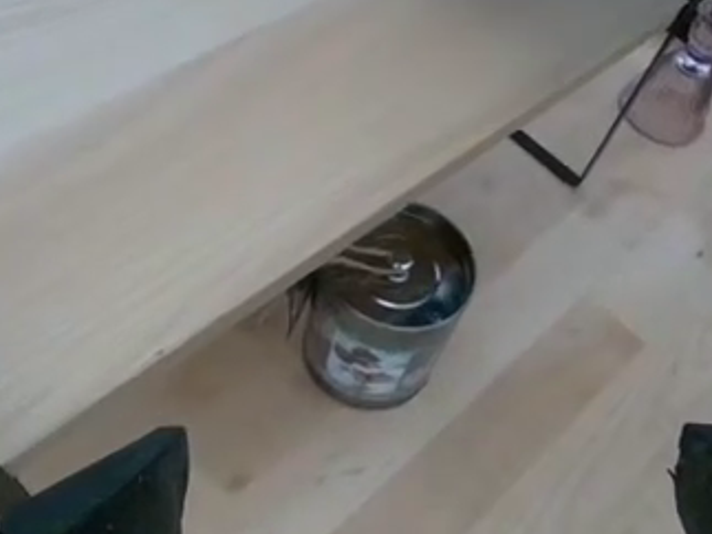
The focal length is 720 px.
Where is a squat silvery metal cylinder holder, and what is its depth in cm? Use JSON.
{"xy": [393, 285], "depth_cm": 33.3}
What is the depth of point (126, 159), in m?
0.272
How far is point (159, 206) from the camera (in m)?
0.263
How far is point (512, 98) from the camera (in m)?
0.323
